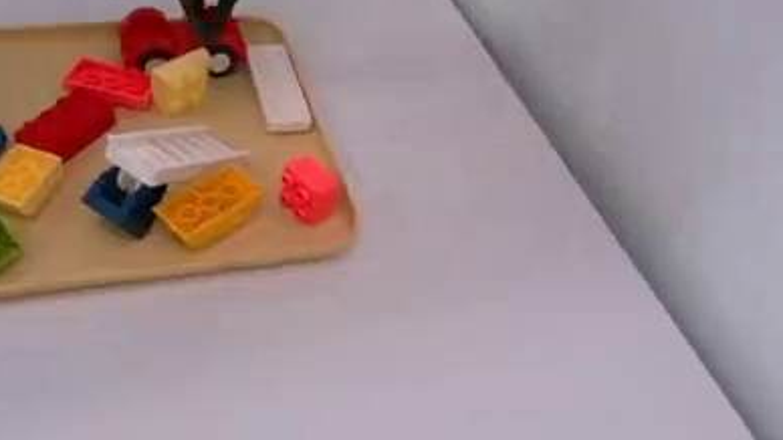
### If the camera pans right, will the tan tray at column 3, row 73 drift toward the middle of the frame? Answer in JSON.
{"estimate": "no"}

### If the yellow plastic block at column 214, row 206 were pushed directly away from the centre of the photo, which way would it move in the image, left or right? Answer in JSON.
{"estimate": "left"}

